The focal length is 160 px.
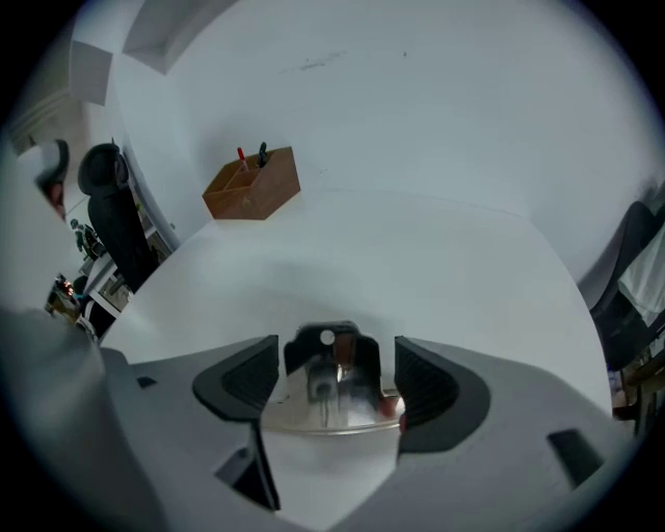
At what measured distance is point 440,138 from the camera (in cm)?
22.4

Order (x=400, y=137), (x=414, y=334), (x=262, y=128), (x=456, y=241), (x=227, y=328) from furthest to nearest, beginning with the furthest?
(x=262, y=128) > (x=400, y=137) > (x=456, y=241) > (x=227, y=328) > (x=414, y=334)

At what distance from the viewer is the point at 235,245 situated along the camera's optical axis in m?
0.271

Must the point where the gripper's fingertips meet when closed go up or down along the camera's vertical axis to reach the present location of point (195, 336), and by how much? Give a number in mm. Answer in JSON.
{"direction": "down", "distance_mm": 50}

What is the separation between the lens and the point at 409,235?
0.792ft

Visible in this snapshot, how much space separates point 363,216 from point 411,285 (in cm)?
15.6

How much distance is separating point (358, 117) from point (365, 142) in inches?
2.12

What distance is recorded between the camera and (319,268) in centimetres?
21.9

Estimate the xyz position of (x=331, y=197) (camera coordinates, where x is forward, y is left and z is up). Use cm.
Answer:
(33.8, 0.4, 14.7)

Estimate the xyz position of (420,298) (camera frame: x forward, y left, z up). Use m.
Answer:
(0.175, -0.105, -0.043)

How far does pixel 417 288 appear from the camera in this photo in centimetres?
18.4

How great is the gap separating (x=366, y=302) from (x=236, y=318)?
0.169 meters

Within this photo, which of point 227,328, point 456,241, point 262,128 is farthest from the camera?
point 262,128

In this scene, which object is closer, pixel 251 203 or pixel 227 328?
pixel 227 328

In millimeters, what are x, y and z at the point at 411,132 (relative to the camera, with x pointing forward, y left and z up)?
(237, -154, 258)

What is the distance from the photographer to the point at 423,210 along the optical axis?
0.280m

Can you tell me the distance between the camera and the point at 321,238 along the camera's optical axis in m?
0.256

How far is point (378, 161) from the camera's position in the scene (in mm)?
303

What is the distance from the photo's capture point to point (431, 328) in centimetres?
15.2

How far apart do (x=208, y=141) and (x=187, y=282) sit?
18.84 inches

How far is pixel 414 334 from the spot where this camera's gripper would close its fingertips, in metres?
0.107

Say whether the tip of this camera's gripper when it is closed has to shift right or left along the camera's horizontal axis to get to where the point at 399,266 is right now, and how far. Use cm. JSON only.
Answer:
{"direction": "right", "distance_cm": 9.8}

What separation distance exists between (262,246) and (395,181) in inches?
12.40

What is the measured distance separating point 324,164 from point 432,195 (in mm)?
267

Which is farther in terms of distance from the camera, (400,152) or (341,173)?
(341,173)

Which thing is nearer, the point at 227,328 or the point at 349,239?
the point at 227,328

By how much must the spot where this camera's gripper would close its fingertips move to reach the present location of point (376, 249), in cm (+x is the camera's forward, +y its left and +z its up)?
(12.3, -7.1, 7.3)
